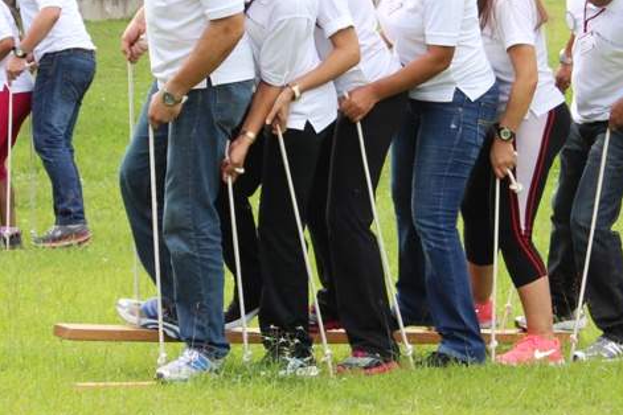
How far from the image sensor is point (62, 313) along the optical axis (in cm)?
2031

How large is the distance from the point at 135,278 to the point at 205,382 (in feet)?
6.77

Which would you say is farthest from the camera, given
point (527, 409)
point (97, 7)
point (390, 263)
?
point (97, 7)

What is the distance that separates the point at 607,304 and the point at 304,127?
1.73 m

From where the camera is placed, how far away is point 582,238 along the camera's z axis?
17.6 m

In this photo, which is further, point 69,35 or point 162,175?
point 69,35

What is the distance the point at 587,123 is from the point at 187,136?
2.53m

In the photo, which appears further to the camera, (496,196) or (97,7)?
(97,7)

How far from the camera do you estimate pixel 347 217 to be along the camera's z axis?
16778mm

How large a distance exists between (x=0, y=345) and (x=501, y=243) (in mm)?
2256

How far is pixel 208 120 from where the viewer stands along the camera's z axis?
53.1 feet

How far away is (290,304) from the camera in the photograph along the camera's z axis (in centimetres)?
1675

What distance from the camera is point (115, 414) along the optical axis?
1524cm

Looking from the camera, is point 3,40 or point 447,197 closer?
point 447,197

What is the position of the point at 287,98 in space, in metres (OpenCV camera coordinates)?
(-0.09, -0.42, 16.25)

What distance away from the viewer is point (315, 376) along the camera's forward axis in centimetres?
1646

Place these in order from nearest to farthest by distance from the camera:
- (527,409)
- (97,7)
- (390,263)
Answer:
(527,409)
(390,263)
(97,7)

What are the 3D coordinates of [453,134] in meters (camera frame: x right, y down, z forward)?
(0.56, -0.29, 16.88)

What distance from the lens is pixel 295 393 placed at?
625 inches

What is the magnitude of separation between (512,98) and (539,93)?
86 cm

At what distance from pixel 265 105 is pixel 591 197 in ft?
6.07

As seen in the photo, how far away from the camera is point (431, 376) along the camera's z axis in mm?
16437

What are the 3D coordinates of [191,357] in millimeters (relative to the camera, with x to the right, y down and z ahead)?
(-467, 582, 16520)
